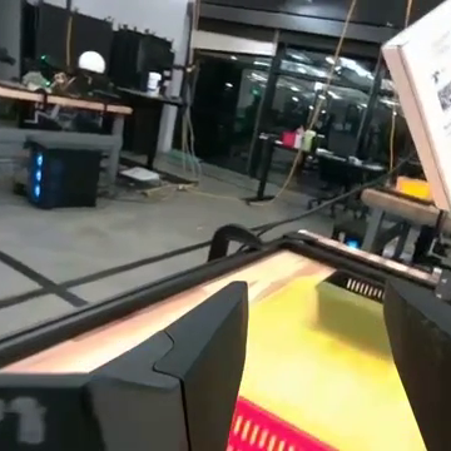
Which way should a virtual pan shift the view, left or right, so that the white box at (450, 58) drifts toward the edge?
Left
Someone sees this photo directly on a screen. Which half, right or left, should they look at to find the white box at (450, 58)?
Right
